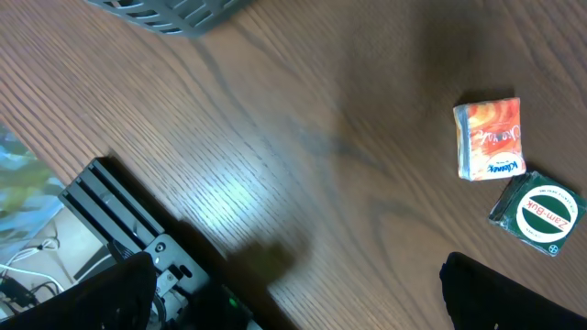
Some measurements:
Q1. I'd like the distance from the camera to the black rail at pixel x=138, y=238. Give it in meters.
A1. 0.30 meters

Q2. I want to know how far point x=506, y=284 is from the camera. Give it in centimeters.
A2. 7 centimeters

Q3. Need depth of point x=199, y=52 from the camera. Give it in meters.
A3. 0.31 meters

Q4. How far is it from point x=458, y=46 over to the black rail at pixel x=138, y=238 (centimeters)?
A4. 38 centimeters

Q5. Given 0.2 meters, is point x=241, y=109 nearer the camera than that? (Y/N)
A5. N

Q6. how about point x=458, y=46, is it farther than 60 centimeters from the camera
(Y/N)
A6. N

